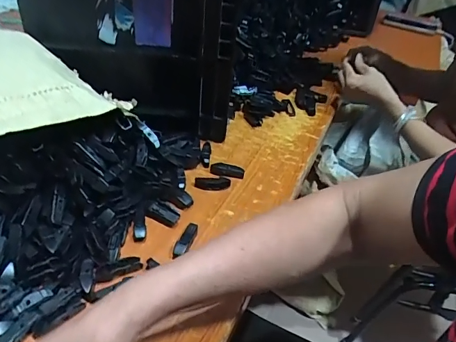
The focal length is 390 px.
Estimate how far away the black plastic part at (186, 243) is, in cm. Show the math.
Opposite edges: (194, 223), (173, 258)
Actual size ≈ 5.2 cm
Apparent size = √((194 − 173)² + (258 − 223)²) = 41 px
Distance from the camera = focal length × actual size / apparent size = 390 × 5.2 / 41 = 49.5 cm
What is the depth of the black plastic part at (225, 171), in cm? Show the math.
Opposite edges: (210, 167), (244, 173)
Actual size ≈ 5.5 cm
Apparent size = √((244 − 210)² + (173 − 167)²) = 35 px
Distance from the camera = focal length × actual size / apparent size = 390 × 5.5 / 35 = 61.3 cm
